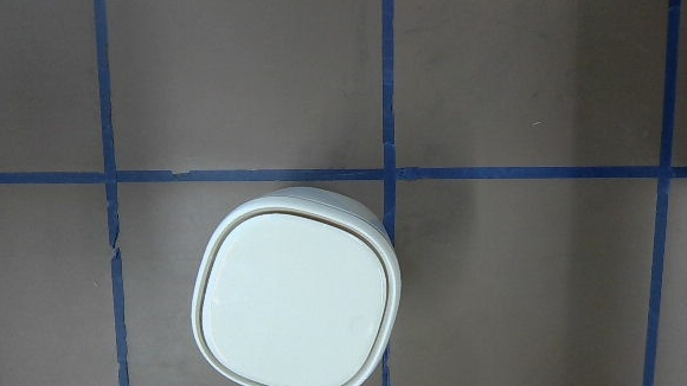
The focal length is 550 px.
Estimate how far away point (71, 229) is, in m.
0.487
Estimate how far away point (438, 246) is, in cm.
48.4
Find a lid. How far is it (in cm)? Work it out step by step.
Pixel: (290, 302)
Edge pixels: (198, 281), (384, 328)
Span in pixels = √((384 − 198)² + (328 − 281)²) = 192 px
Actual span ≈ 12.4 cm
Distance from the camera = focal length × actual span ÷ span in pixels = 550 × 12.4 ÷ 192 = 35.5 cm
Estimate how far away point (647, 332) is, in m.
0.492
